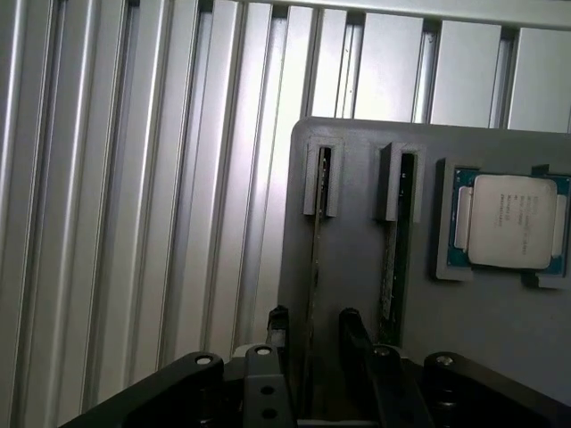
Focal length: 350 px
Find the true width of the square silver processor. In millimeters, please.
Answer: 37 millimetres.
